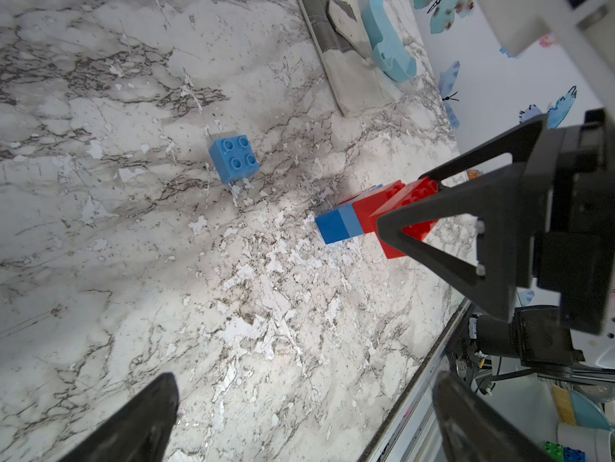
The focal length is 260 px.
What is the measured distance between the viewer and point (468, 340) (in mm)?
449

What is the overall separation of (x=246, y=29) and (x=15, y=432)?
360 millimetres

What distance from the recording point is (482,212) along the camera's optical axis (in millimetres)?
110

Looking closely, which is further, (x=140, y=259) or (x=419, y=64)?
(x=419, y=64)

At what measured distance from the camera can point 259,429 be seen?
0.713 ft

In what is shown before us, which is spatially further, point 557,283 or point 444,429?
point 557,283

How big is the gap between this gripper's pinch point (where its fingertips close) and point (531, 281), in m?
0.099

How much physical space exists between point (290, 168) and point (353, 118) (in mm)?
152

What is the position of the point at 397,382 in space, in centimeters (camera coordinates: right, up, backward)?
(11.7, -18.4, -33.8)

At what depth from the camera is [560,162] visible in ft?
0.339

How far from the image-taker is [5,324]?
14.1 centimetres

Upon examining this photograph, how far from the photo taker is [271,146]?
0.281 metres

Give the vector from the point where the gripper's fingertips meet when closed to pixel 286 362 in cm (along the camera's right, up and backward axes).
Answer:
(-1.8, -6.5, -15.0)

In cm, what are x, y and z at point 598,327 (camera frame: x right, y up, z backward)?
(10.8, -3.3, -9.9)

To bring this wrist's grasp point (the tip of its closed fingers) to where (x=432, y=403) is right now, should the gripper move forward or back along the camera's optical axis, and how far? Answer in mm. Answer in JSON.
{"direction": "back", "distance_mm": 17}

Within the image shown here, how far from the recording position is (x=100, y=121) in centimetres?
18.6

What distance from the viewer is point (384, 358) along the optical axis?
331 mm

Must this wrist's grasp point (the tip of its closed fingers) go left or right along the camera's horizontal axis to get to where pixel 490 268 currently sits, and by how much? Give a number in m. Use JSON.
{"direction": "right", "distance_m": 0.081}

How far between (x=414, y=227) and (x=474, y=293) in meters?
0.050

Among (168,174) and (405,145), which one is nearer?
(168,174)

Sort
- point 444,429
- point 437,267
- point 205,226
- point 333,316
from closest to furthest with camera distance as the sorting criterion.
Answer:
point 444,429 → point 437,267 → point 205,226 → point 333,316

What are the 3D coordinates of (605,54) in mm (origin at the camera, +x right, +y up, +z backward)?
(98, 55, -89)

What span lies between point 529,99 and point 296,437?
731 mm

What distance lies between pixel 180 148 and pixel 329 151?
18.3 centimetres

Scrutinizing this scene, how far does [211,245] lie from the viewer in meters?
0.221

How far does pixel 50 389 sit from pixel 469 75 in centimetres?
83.4

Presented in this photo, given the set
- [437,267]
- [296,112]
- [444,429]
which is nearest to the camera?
[444,429]
